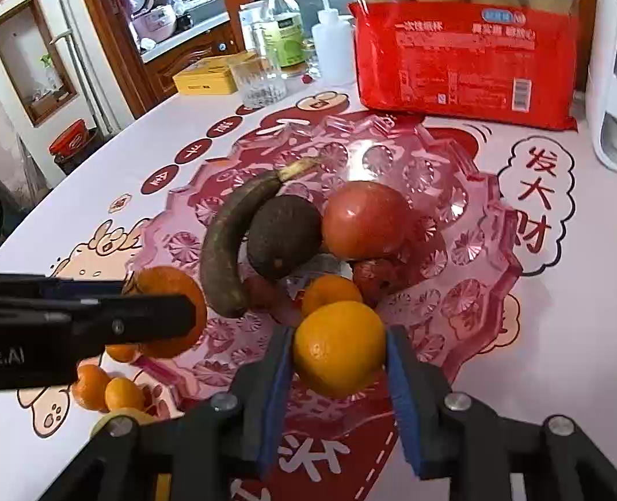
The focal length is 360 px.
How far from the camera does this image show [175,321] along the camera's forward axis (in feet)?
0.451

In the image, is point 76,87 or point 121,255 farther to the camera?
point 76,87

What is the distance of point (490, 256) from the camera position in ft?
0.643

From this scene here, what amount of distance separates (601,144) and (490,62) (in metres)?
0.161

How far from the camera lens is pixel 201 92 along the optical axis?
655mm

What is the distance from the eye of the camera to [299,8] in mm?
531

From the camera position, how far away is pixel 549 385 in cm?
18.1

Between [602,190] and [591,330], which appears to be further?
[602,190]

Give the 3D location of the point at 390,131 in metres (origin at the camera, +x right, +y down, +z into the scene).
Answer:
(0.071, -0.105, 0.292)

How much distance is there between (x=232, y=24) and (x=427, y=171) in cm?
69.1

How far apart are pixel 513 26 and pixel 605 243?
25.2cm

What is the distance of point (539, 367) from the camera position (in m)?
0.192

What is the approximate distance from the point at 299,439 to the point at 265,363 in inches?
5.52

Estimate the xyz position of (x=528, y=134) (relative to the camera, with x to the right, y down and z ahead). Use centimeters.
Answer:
(26.8, -14.4, 35.5)

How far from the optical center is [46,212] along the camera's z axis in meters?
0.517

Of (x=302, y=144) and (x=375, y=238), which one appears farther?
(x=302, y=144)

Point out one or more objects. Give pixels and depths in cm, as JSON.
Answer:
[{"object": "smooth round yellow-orange citrus fruit", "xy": [339, 348], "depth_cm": 10.7}]

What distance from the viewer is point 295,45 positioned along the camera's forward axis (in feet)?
1.839
